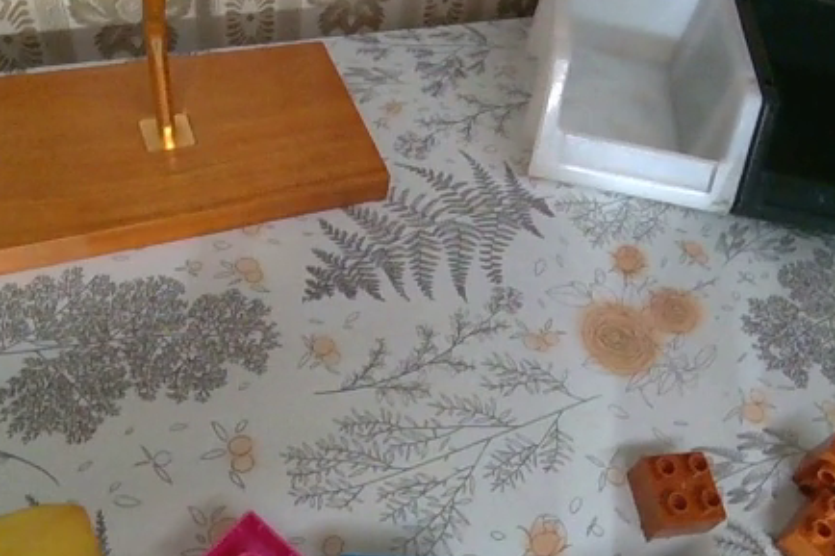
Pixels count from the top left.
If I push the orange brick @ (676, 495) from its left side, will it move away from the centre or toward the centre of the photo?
away from the centre
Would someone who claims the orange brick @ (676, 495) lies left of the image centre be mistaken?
yes
